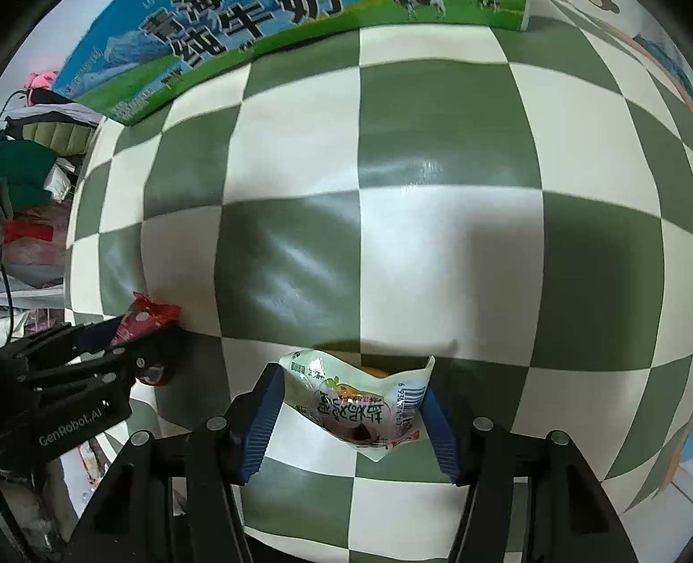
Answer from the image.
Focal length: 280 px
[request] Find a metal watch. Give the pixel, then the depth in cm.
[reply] I can't find the metal watch in this picture.
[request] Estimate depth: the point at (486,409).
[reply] 10.9 cm
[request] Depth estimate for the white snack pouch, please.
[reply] 10.4 cm
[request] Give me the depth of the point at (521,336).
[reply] 10.4 cm
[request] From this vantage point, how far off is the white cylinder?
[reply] There isn't a white cylinder in this view.
